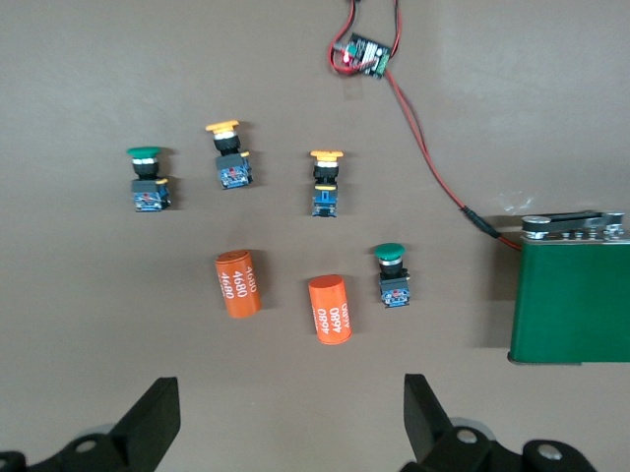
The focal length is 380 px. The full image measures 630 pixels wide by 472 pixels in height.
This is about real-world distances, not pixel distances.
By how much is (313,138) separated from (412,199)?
5.72 inches

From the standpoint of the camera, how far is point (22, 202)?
506 millimetres

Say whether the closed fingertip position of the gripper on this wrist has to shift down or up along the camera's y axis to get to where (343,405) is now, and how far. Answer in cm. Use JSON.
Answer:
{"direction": "down", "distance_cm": 18.6}

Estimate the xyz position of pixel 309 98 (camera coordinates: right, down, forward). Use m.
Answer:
(-0.010, -0.169, 0.453)

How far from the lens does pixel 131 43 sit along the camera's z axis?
1.460 ft

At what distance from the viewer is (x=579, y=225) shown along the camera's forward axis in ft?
1.40

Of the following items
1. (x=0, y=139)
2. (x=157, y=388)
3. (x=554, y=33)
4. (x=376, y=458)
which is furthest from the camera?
(x=376, y=458)

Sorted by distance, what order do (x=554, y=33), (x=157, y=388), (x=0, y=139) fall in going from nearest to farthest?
(x=157, y=388) < (x=554, y=33) < (x=0, y=139)

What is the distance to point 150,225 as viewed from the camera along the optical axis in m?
0.51

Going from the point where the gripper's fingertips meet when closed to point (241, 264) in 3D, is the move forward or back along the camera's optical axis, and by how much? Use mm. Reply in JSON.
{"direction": "forward", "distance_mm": 314}

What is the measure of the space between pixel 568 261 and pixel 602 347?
0.12 m

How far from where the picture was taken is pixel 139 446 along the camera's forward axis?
4.60 inches

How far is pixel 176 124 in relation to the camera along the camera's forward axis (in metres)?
0.47

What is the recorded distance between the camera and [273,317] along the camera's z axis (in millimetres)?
537

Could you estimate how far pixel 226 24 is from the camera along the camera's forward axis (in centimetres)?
43.4

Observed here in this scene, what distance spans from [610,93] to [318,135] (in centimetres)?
33.9

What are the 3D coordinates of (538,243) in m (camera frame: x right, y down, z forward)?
(0.243, 0.003, 0.418)

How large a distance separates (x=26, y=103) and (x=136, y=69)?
15.0 cm

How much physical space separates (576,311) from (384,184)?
265mm

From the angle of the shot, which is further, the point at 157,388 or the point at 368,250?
the point at 368,250

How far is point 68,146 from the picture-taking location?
482 millimetres

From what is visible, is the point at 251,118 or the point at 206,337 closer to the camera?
the point at 251,118

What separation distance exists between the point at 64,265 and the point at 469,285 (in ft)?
1.83

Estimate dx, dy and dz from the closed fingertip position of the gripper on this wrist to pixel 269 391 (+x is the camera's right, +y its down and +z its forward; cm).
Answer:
(-6.3, 16.5, 40.6)

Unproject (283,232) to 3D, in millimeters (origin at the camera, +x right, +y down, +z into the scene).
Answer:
(-45, -10, 502)

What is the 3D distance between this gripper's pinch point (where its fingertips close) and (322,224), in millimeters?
343

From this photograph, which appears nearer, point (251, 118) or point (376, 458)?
point (251, 118)
